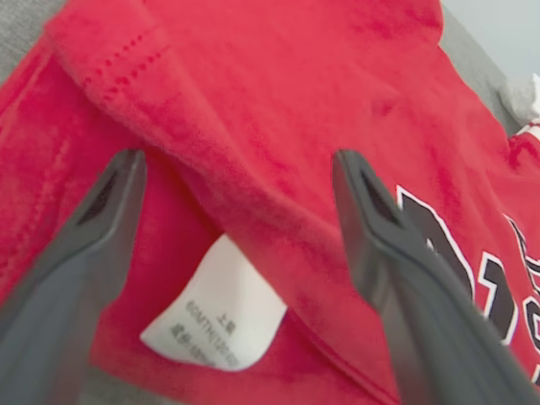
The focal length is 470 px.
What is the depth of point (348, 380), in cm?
13.1
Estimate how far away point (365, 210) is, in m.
0.08
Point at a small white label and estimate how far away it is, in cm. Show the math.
Position in the image: (213, 312)
Endpoints: (187, 363), (258, 274)
Apparent span = sqrt((258 - 187)^2 + (363 - 274)^2) = 114 px
Real span ≈ 2.5 cm
Distance = focal length * real span / apparent span = 470 * 2.5 / 114 = 10.3 cm
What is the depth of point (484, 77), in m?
0.33
